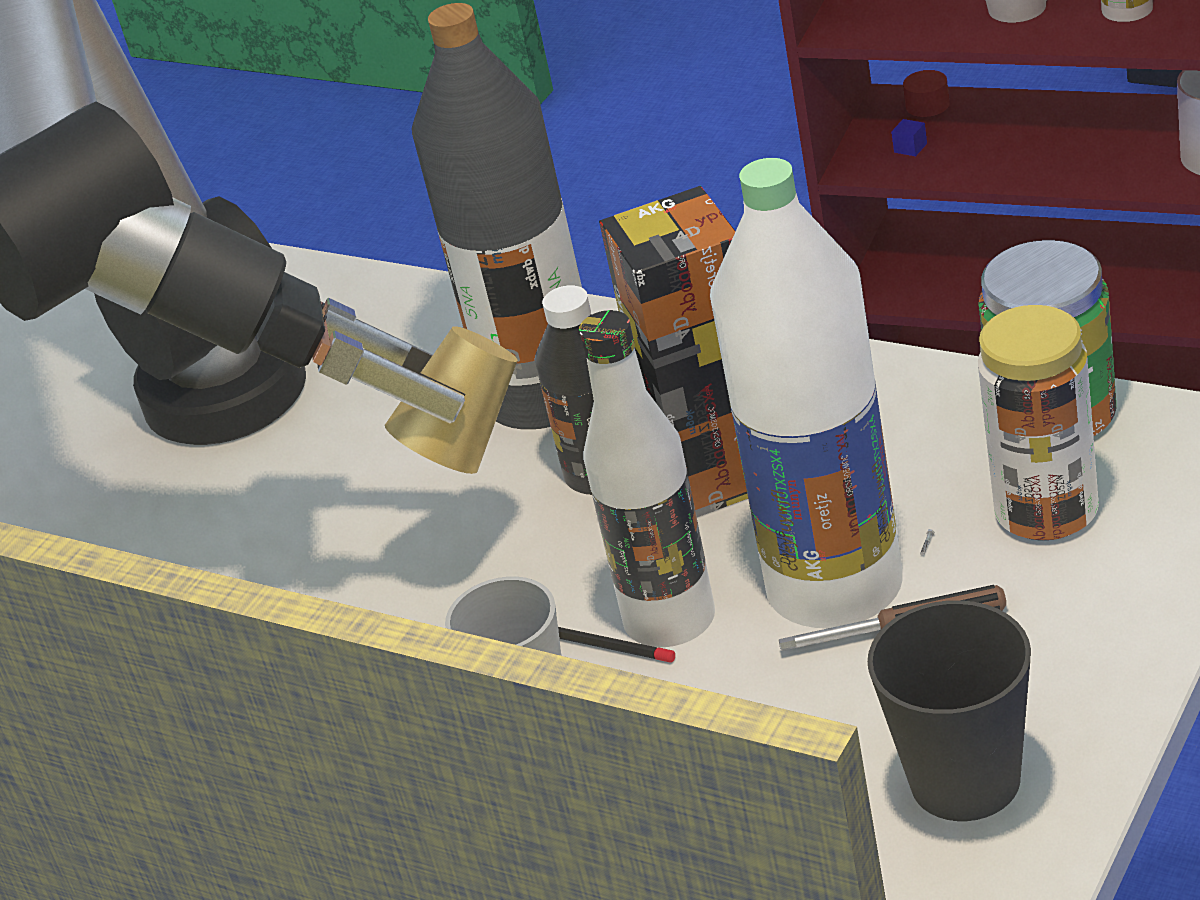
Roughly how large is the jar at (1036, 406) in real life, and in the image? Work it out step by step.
Actual size ~ 15.2 cm
Endpoints: (1026, 305), (1050, 539)
Size in the image = sqrt((1050 - 1026)**2 + (539 - 305)**2) = 235 px
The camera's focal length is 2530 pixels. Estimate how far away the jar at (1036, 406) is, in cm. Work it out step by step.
Distance from the camera = focal length * actual size / size in the image = 2530 * 15.2 / 235 = 163.6 cm
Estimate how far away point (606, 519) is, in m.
1.546
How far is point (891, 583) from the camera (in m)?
1.587
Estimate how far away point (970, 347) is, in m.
3.131
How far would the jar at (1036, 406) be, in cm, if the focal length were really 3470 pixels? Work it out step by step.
Distance from the camera = focal length * actual size / size in the image = 3470 * 15.2 / 235 = 224.4 cm
